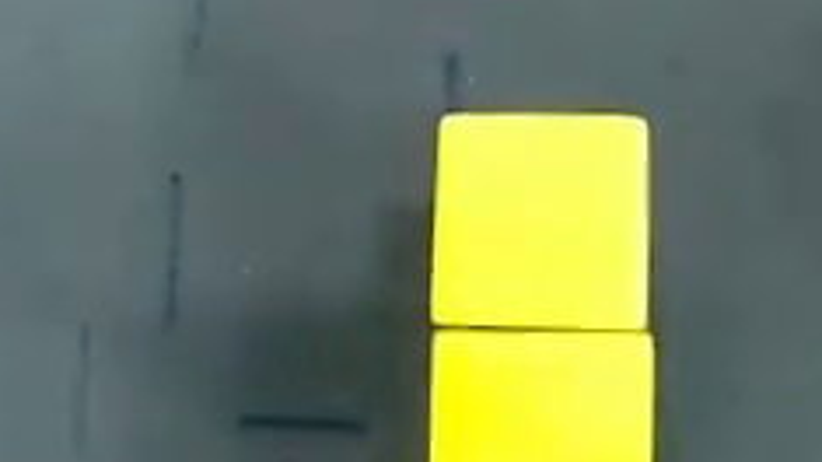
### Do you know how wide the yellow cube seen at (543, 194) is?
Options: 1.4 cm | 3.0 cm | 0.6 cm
3.0 cm

